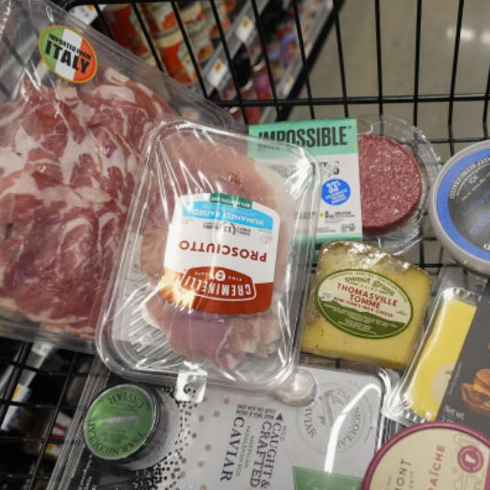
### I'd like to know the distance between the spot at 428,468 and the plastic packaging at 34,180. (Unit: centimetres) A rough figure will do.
32 cm

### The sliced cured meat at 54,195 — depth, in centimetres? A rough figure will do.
48 cm

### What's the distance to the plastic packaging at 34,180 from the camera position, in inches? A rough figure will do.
19 in

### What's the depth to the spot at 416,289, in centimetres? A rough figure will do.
53 cm

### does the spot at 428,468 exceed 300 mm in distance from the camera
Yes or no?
Yes

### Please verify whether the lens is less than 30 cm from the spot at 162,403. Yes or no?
No

